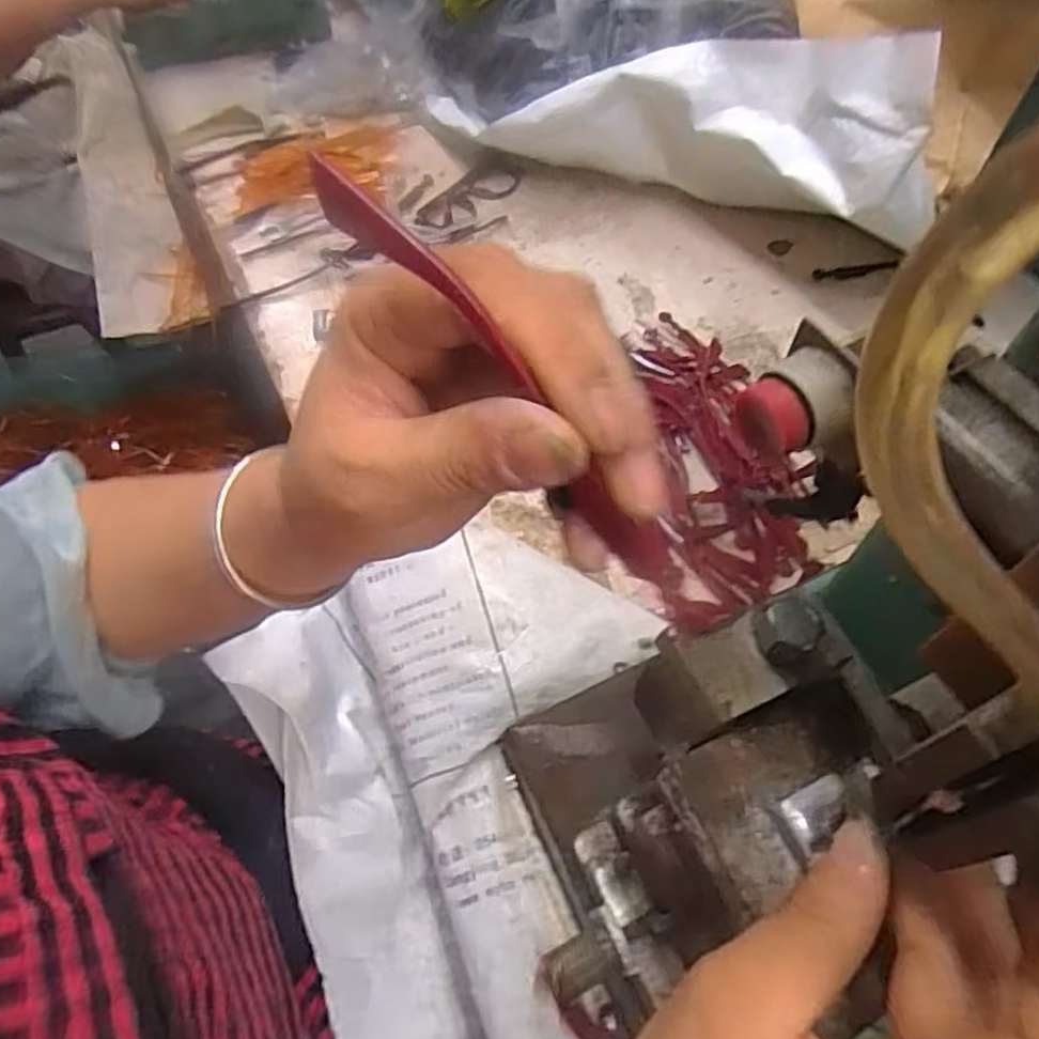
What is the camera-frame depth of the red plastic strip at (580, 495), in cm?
15.3
